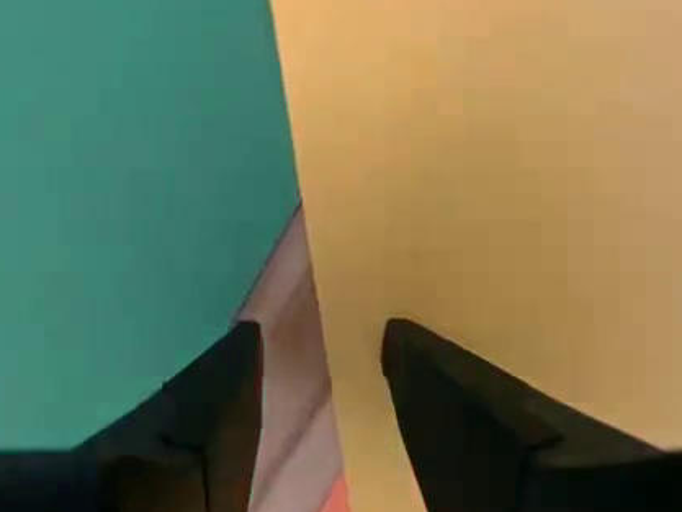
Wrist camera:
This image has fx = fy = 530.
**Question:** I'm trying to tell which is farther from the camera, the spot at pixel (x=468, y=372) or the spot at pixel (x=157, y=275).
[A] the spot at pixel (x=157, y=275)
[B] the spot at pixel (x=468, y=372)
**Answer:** A

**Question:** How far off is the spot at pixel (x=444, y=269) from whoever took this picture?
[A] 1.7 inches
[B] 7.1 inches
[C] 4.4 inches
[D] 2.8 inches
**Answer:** C

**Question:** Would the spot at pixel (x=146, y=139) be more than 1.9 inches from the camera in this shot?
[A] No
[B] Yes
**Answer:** B

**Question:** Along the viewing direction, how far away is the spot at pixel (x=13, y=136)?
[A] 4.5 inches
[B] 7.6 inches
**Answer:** A

